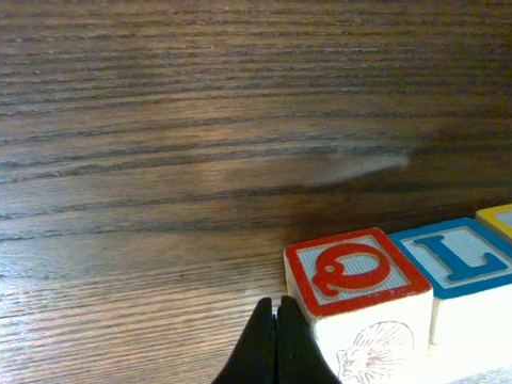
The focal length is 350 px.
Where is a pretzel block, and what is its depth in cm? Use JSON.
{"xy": [361, 291], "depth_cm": 8.1}
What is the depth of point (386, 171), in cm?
10.0
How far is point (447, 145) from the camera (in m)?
0.10
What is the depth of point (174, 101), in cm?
7.9
